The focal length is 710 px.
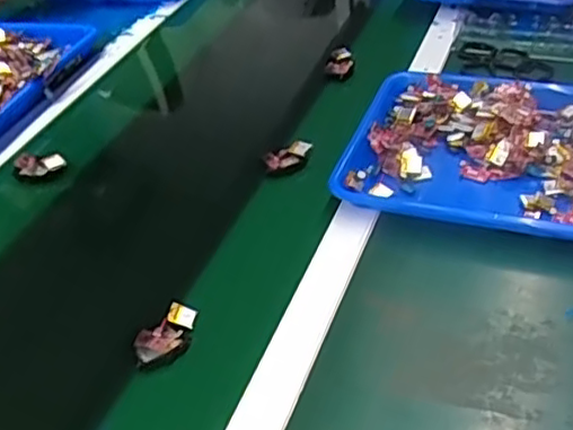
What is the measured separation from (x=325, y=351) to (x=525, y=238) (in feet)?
0.742

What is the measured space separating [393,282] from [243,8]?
101.6 centimetres

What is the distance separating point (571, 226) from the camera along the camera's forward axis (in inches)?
23.40

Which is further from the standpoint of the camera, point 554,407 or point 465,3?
point 465,3

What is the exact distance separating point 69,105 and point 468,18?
1.766 feet

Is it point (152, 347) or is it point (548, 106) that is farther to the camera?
point (548, 106)

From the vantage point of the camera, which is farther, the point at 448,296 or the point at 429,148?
the point at 429,148

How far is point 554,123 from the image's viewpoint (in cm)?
73.6

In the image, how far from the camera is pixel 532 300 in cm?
56.4

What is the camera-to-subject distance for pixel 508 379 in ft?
1.663

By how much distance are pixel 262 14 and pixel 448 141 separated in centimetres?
91.6

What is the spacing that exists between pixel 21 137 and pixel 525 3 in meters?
0.659

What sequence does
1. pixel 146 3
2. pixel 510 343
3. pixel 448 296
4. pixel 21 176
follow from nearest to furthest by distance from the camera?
1. pixel 510 343
2. pixel 448 296
3. pixel 21 176
4. pixel 146 3

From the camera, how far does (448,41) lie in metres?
0.929

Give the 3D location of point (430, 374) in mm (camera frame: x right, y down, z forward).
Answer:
(108, 120, 518)

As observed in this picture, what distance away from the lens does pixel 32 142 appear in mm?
891

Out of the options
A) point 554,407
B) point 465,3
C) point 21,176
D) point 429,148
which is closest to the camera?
point 554,407

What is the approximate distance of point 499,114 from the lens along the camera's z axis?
72.9cm

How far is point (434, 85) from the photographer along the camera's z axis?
79.2 centimetres

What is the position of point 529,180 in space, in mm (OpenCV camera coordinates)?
(240, -35, 679)

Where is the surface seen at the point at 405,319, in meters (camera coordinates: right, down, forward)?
(0.097, 0.085, 0.564)

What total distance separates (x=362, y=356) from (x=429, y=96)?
1.181 ft

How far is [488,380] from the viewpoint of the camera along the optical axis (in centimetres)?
50.8
